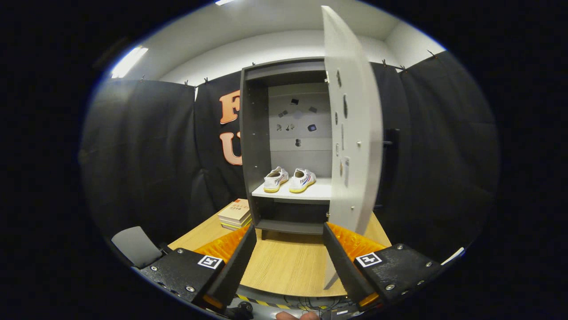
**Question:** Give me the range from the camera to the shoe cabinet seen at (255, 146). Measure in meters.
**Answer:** 0.640 meters

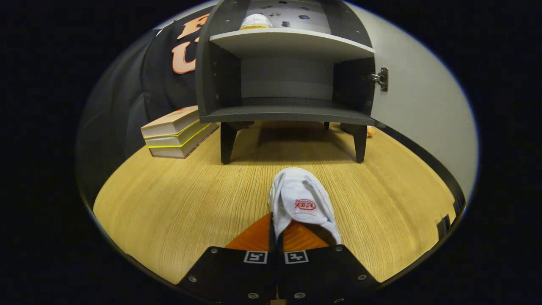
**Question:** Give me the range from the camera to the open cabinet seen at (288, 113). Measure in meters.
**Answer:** 0.210 meters

